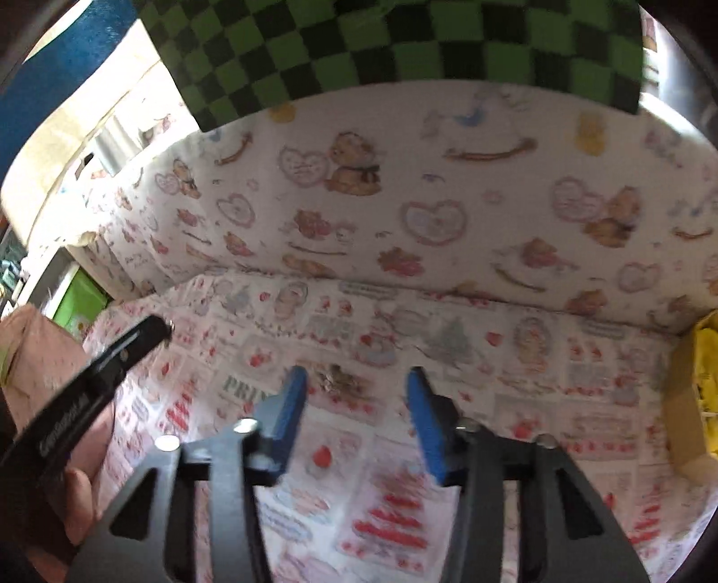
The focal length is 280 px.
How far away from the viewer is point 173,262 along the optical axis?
26.9cm

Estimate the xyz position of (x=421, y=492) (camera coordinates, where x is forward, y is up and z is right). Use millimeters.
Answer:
(113, -97, 33)

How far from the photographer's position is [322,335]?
17.8 centimetres

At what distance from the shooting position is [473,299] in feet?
0.557

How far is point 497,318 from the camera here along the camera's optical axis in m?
0.158

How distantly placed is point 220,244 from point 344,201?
135 millimetres

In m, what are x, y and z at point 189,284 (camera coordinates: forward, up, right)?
(0.270, 0.021, -0.191)

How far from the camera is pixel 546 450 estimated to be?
0.061 m

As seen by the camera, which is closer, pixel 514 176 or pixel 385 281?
pixel 514 176

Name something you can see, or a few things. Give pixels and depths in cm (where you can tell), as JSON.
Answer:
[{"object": "yellow container", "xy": [700, 395]}, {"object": "printed bed sheet", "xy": [395, 449], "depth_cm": 13.0}]

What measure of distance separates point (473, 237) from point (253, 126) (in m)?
0.125

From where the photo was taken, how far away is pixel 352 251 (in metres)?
0.172

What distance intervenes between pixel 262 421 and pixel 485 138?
12.9cm

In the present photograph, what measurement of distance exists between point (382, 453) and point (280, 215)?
0.493 ft

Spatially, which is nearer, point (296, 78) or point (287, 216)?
point (296, 78)

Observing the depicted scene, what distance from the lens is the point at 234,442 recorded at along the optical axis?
0.215 feet

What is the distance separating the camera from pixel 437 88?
7.4 centimetres

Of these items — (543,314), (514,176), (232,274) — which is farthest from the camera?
(232,274)
